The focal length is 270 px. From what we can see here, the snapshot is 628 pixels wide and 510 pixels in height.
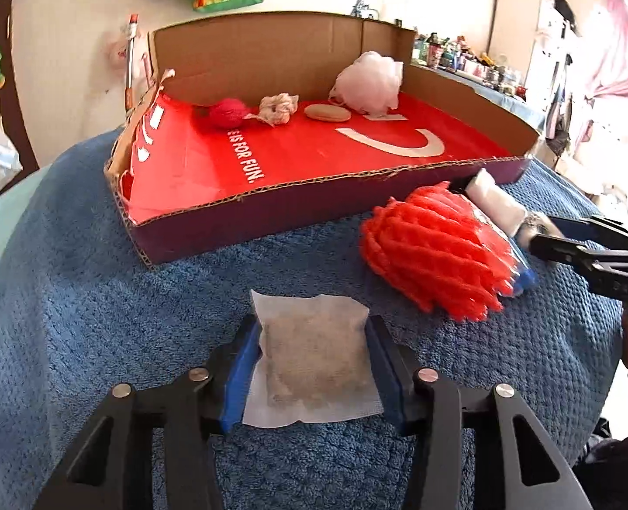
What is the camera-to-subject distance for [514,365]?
0.341ft

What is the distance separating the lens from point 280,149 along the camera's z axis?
0.23m

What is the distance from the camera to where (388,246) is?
119 millimetres

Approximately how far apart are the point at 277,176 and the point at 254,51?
8.40 inches

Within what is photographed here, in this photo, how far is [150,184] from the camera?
14.2 centimetres

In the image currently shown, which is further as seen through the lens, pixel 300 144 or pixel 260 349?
pixel 300 144

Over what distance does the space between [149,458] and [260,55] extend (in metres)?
0.38

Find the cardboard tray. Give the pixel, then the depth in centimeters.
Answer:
[270, 203], 12.8 centimeters

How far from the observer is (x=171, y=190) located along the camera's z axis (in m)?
0.15

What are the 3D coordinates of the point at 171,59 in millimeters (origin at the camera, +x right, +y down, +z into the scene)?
(-171, -235, 226)

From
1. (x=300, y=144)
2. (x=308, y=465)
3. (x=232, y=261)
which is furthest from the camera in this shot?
(x=300, y=144)

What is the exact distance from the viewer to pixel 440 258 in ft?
0.35

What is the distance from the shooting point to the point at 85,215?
0.16 m

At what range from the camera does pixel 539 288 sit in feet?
0.45

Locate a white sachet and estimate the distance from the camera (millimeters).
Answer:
[314,364], 104 millimeters

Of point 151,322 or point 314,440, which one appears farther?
point 151,322

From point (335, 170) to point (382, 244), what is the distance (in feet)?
0.34

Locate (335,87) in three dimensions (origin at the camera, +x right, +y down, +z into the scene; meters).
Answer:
(0.029, -0.224, 0.309)

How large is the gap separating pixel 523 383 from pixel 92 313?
232 millimetres

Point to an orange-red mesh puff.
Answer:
(436, 259)

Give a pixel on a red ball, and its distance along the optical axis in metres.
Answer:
[226, 111], 0.246 metres
